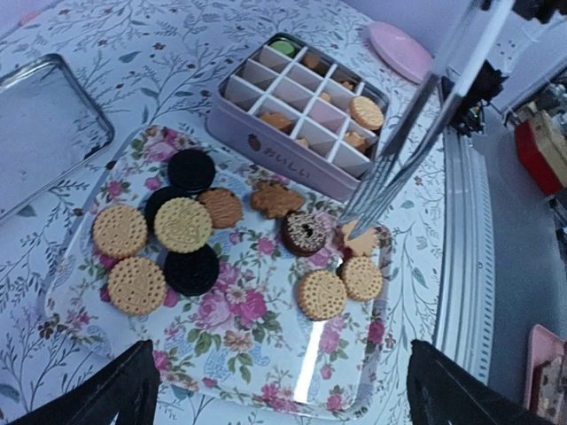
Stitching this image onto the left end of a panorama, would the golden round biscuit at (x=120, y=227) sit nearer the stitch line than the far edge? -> no
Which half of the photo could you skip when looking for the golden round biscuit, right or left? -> right
